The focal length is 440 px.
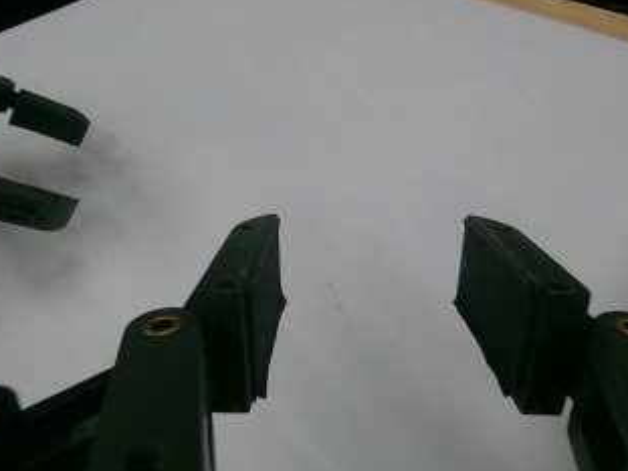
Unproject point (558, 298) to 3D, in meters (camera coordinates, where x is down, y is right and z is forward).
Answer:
(0.010, 0.040, 0.069)

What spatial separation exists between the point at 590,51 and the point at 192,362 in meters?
0.390

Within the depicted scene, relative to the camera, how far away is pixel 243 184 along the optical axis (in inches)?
11.25

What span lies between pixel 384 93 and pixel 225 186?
0.139m

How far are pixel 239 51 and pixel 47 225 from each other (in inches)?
8.80

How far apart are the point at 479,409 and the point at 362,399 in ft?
0.169

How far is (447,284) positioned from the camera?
0.745 feet

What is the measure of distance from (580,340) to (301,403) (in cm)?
15.0

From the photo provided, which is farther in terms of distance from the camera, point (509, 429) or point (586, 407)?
point (509, 429)

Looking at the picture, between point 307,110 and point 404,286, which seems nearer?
point 404,286

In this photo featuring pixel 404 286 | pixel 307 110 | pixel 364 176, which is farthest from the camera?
pixel 307 110

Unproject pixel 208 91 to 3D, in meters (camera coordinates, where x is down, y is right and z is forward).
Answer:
(-0.114, -0.083, 0.352)

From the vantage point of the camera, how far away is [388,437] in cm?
18.7

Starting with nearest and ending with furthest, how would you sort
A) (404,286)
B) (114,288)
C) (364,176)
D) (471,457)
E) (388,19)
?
(471,457) < (404,286) < (114,288) < (364,176) < (388,19)

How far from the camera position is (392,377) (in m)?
0.202

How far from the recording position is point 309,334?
0.720ft

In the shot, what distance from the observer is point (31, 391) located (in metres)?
0.218

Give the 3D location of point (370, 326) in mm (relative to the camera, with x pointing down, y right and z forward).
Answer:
(45, 28, 218)

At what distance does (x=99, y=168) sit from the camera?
31.2 centimetres

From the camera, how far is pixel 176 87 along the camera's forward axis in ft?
1.184

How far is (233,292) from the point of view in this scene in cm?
7.3

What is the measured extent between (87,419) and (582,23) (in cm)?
48.1
